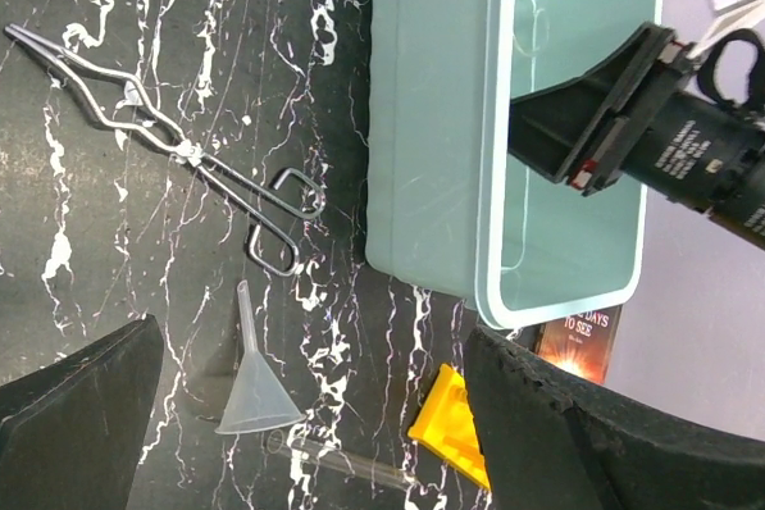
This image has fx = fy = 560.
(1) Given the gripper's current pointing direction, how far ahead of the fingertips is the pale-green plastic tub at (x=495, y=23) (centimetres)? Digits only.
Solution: 23.6
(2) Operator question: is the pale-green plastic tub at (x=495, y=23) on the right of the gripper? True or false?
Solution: True
